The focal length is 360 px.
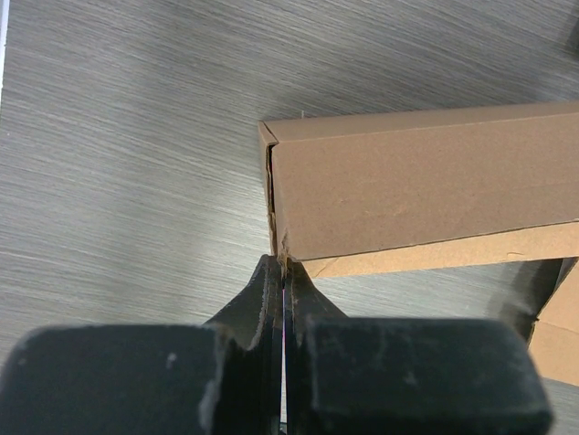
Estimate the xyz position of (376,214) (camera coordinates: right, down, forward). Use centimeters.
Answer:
(3.8, -0.1, 15.7)

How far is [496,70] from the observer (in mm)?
322

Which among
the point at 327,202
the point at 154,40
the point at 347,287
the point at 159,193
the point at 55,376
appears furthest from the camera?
the point at 347,287

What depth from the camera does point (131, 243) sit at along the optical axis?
337mm

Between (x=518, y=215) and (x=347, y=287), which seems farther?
(x=347, y=287)

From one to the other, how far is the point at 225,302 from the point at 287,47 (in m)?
0.245

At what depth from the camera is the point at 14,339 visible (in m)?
0.353

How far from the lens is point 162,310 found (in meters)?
0.359

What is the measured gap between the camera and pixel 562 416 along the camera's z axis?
1.489ft

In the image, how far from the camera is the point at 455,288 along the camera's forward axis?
0.384 m

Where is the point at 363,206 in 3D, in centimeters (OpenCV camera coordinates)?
(3.3, -0.5, 15.9)

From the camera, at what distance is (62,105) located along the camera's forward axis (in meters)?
0.298

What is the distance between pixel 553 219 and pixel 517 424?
174mm

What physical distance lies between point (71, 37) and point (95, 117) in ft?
0.205

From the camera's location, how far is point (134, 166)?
0.317 metres

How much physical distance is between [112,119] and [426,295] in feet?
1.152

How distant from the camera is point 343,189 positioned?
0.163 metres

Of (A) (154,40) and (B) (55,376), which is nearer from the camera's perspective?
(B) (55,376)

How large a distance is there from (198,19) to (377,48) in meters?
0.151

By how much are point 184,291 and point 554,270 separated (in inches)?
15.70

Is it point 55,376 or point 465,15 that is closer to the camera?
point 55,376

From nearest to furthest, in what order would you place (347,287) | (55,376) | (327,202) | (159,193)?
(55,376) < (327,202) < (159,193) < (347,287)

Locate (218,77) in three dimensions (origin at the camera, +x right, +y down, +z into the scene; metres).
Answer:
(-0.060, -0.118, 0.303)
